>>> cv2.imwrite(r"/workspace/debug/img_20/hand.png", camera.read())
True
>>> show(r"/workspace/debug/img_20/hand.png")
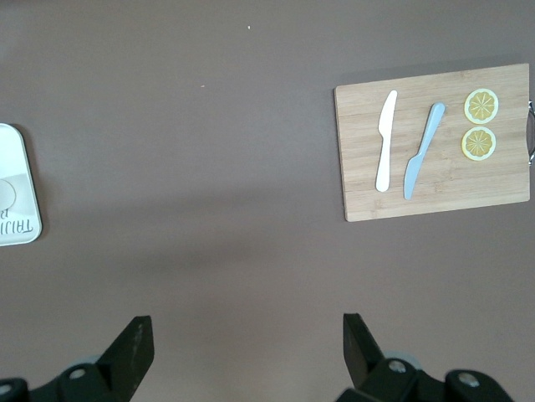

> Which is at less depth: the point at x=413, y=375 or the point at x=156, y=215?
The point at x=413, y=375.
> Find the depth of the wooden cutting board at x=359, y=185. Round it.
57 centimeters.
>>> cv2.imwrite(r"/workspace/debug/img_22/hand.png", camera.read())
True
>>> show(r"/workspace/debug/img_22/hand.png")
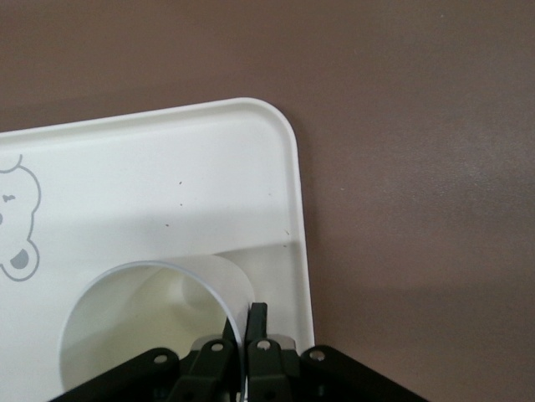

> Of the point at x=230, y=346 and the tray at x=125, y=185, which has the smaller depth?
The point at x=230, y=346.
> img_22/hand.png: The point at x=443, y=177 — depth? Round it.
19 centimeters.
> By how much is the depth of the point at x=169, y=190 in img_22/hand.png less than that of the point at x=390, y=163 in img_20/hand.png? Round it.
35 centimeters.
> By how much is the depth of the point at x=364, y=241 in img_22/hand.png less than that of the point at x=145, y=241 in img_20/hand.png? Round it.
41 centimeters.
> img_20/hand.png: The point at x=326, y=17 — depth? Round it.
55 centimeters.
